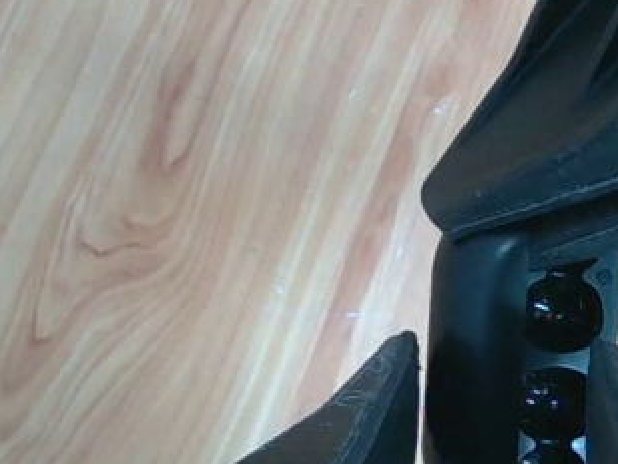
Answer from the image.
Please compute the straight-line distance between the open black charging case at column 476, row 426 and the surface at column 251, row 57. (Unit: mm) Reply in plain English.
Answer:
distance from the open black charging case at column 476, row 426 to the surface at column 251, row 57 is roughly 281 mm
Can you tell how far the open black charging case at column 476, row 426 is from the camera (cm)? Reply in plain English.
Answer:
The z-distance from the camera to the open black charging case at column 476, row 426 is 14.2 cm.
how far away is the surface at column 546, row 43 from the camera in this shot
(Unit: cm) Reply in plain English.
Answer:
Along the camera's viewing axis, the surface at column 546, row 43 is 13.5 cm out.
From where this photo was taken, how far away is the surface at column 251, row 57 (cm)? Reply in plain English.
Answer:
The estimated depth of the surface at column 251, row 57 from the camera is 39.6 cm.
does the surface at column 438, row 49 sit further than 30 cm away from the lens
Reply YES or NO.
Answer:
YES
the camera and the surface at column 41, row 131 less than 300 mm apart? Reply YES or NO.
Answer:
NO
